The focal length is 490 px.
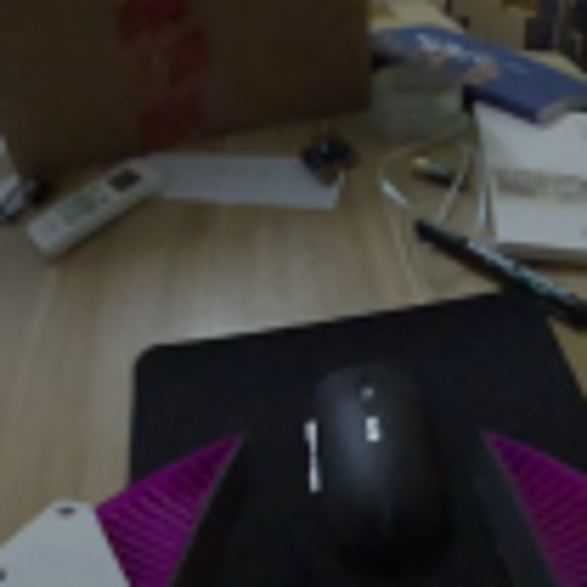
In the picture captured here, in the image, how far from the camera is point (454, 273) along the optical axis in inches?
13.01

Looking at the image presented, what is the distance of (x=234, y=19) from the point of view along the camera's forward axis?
1.344 ft

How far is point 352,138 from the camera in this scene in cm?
47.4

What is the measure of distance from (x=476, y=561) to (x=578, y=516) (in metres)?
0.126

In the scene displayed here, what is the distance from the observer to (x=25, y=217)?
17.51 inches

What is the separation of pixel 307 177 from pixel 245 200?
0.195ft

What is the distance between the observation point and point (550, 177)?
370 mm

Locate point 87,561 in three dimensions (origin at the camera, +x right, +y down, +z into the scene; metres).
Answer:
(-0.044, 0.055, 0.084)

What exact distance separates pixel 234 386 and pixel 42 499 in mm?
138

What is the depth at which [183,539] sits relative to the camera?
0.101 m

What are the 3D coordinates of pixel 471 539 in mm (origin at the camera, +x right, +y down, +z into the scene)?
(80, 118, 202)

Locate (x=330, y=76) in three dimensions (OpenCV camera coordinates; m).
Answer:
(0.034, -0.223, 0.475)

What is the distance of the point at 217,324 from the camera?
1.056 feet

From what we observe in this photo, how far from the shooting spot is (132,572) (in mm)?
85

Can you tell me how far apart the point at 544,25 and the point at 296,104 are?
1.524 meters

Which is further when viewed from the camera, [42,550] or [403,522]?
[403,522]

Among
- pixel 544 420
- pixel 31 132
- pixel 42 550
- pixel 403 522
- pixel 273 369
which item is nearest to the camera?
pixel 42 550

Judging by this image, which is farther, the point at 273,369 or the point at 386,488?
the point at 273,369

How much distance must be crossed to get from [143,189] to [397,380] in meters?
0.296

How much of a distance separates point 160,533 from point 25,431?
226mm

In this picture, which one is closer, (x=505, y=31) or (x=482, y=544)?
(x=482, y=544)

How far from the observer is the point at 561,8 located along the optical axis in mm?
1301

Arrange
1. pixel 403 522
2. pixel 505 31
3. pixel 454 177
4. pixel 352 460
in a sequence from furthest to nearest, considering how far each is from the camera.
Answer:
pixel 505 31 > pixel 454 177 > pixel 352 460 > pixel 403 522
